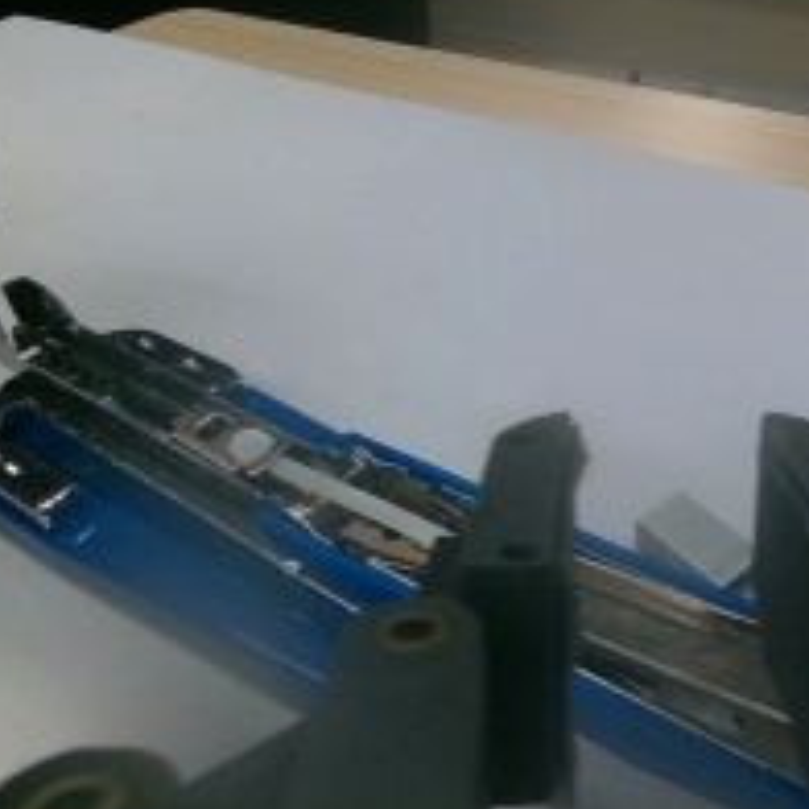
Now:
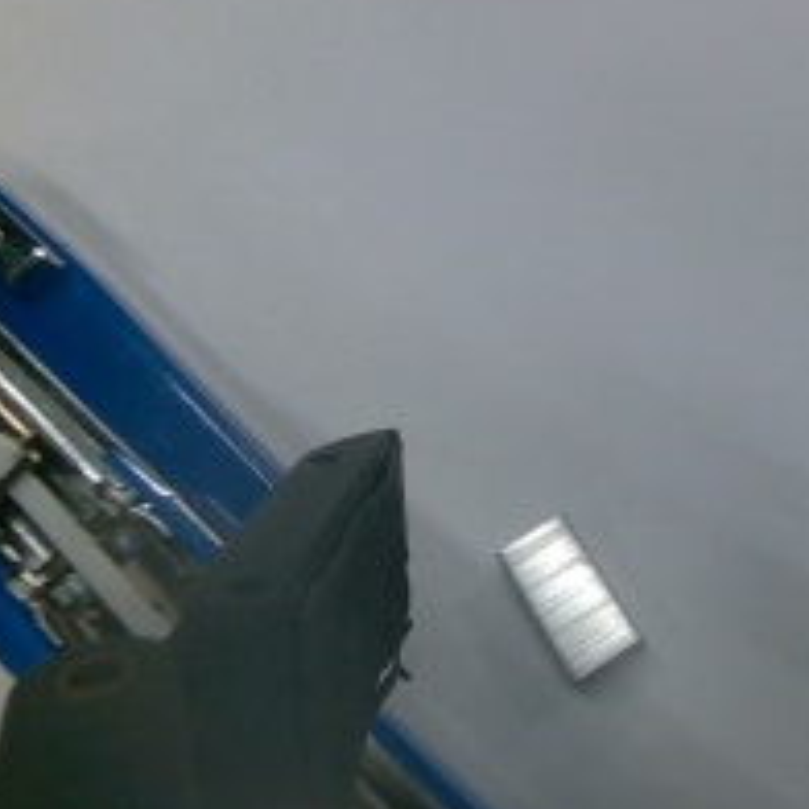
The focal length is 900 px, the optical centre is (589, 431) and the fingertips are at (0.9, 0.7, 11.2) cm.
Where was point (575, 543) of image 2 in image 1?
[701, 511]
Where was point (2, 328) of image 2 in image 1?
[228, 398]
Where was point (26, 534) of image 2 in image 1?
[287, 487]
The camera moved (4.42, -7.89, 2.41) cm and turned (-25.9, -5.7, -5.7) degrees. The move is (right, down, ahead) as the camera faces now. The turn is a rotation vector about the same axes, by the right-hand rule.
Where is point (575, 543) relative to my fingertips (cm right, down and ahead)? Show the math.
Same point in image 1: (701, 511)
Lens distortion: small
With the camera's turn undone = (701, 511) rotated by (25.9, 5.7, 5.7) degrees = (817, 104)
Disparity in y = 104 - 543 = -439 px
Pixels from centre = 104 - 431 = -327 px
Depth = (focal length * move down - pixels from centre * move ahead) / disparity = (900 * (-7.89) - (-327) * 2.41) / (-439) = (-7101 - (-788.07)) / (-439) = -6312.93 / (-439) = 14.4 cm
Right of the camera = (x - centre x) * depth / focal length = (575 - 589) * 14.4 / 900 = -0.2 cm
Down from the camera = (y - centre y) * depth / focal length = (543 - 431) * 14.4 / 900 = 1.8 cm
Offset = (right, down, depth) - fingertips = (-0.2, 1.8, 14.4) - (0.9, 0.7, 11.2) = (-1.1, 1.1, 3.2) cm
Would the fingertips close on that exact spot? no
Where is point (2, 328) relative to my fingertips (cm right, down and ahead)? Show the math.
Same point in image 1: (228, 398)
Lens distortion: small
With the camera's turn undone = (228, 398) rotated by (25.9, 5.7, 5.7) degrees = (315, -75)
Disparity in y = -75 - 328 = -403 px
Pixels from centre = -75 - 431 = -506 px
Depth = (focal length * move down - pixels from centre * move ahead) / disparity = (900 * (-7.89) - (-506) * 2.41) / (-403) = (-7101 - (-1219.46)) / (-403) = -5881.54 / (-403) = 14.6 cm
Right of the camera = (x - centre x) * depth / focal length = (2 - 589) * 14.6 / 900 = -9.5 cm
Down from the camera = (y - centre y) * depth / focal length = (328 - 431) * 14.6 / 900 = -1.7 cm
Offset = (right, down, depth) - fingertips = (-9.5, -1.7, 14.6) - (0.9, 0.7, 11.2) = (-10.4, -2.4, 3.4) cm
Would the fingertips close on that exact spot? no
